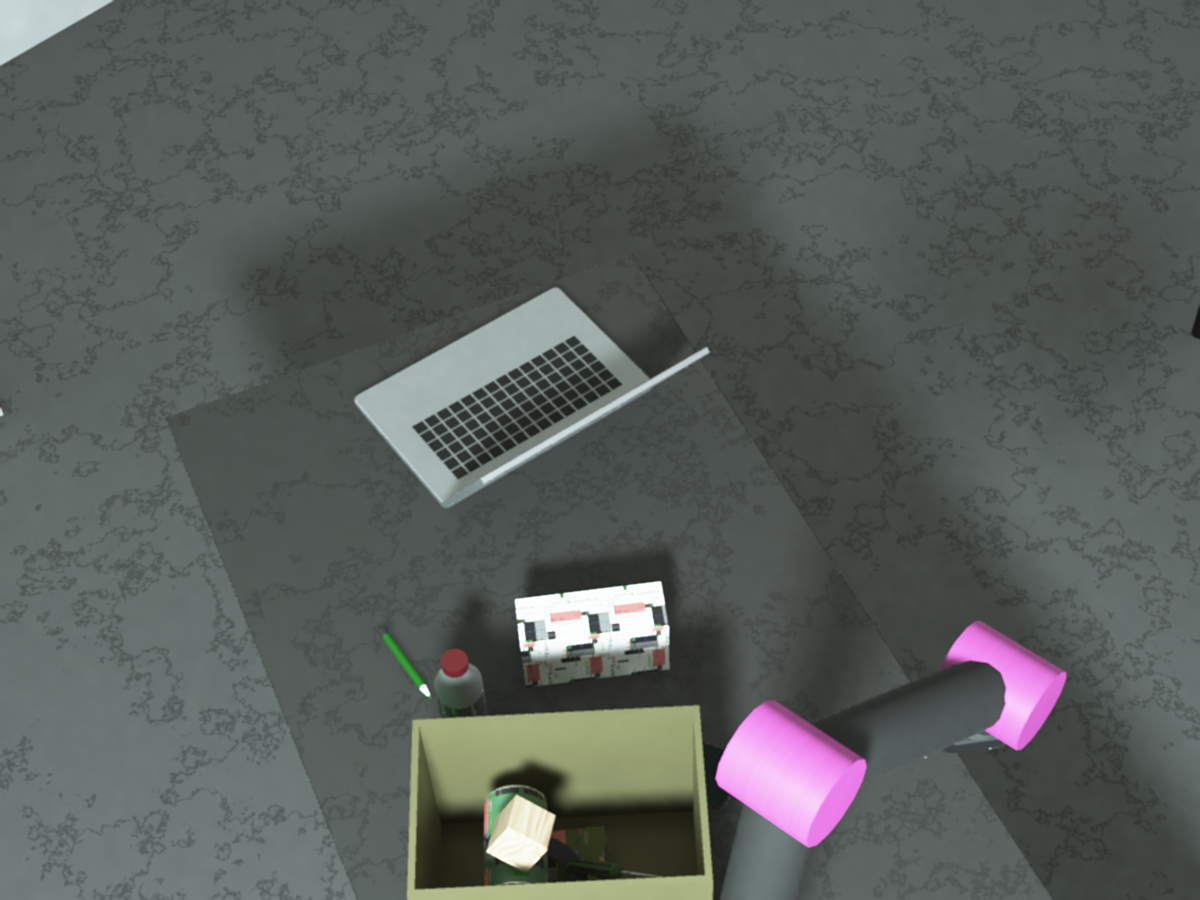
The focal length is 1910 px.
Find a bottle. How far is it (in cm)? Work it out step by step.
Location: (459, 687)
Edges: (435, 688), (481, 680)
Apparent size = √((481 - 435)² + (688 - 680)²) = 47 px
True size ≈ 5.3 cm
Depth = focal length · true size / apparent size = 1910 · 5.3 / 47 = 215.4 cm
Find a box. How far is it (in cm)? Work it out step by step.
Location: (593, 634)
Edges: (520, 643), (667, 625)
Apparent size = √((667 - 520)² + (643 - 625)²) = 148 px
True size ≈ 17.1 cm
Depth = focal length · true size / apparent size = 1910 · 17.1 / 148 = 220.7 cm
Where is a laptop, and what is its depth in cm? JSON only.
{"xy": [504, 395], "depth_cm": 254.5}
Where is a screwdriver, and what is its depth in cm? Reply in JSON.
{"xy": [600, 868], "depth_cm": 200.4}
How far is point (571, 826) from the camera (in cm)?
215.3
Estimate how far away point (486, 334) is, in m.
2.616
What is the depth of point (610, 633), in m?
2.206
